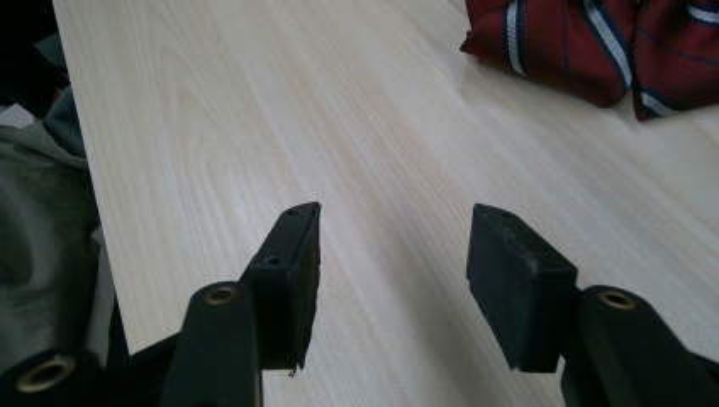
Q: Measure the straight-line distance from pixel (663, 39) to pixel (336, 41). (Unit: millimetres) Tell me briefly.
A: Just about 140 millimetres.
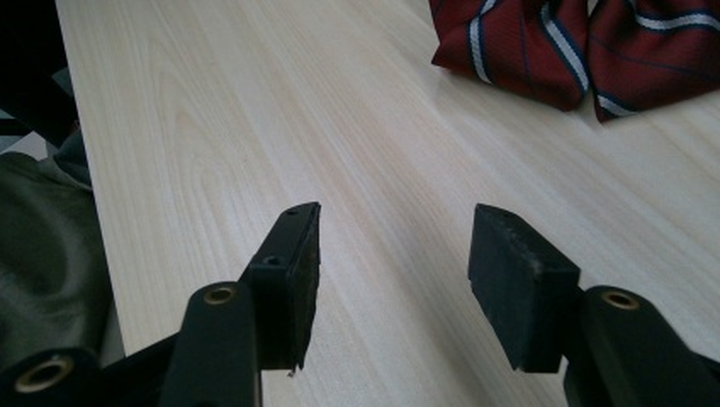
Q: Measure the straight-line distance from pixel (568, 267) to pixel (676, 70). (Unit: millimetres) Tell me briefly.
A: Just about 124 millimetres.
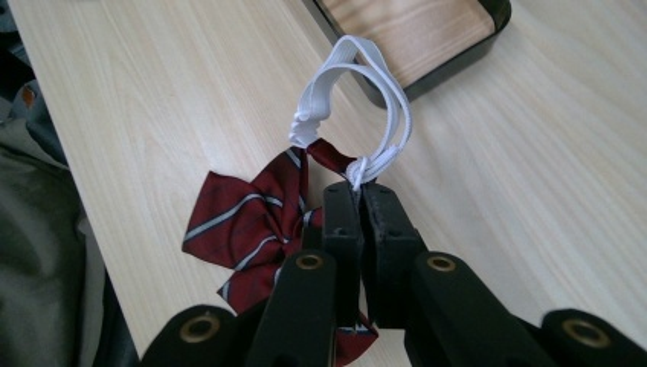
Q: Measure the straight-line distance from pixel (539, 187) to pixel (257, 116). (Unit: millimetres) Tell me briefly.
A: Just about 197 millimetres.
